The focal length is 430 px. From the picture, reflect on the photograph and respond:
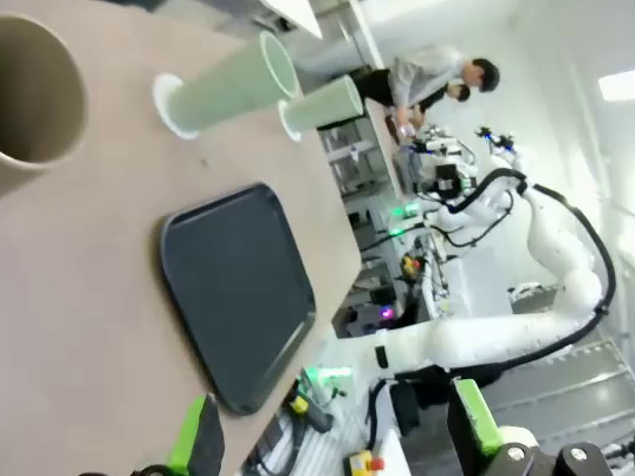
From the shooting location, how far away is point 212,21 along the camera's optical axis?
2687mm

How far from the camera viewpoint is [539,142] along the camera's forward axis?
4222mm

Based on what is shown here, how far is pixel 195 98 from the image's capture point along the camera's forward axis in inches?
19.98

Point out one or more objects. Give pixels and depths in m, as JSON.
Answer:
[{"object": "mint cups", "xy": [231, 83], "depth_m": 0.484}, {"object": "tan cup", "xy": [17, 98], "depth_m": 0.202}]

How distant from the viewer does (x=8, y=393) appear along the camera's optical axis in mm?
244

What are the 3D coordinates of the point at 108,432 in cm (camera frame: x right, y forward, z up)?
(-18.2, 31.9, -17.0)

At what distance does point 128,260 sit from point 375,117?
6.648 feet

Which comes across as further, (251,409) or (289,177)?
(289,177)

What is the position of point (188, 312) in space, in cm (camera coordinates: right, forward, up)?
(-14.1, 45.2, -8.1)

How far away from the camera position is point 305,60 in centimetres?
378.0

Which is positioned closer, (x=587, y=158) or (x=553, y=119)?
(x=587, y=158)

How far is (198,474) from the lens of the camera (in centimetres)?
9.8

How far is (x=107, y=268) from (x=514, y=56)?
4911 mm

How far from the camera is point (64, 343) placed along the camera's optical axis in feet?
1.01

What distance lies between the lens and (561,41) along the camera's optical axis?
332.1 cm

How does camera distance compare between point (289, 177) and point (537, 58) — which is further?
point (537, 58)

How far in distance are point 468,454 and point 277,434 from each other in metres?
0.78

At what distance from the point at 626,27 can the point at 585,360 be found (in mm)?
3129
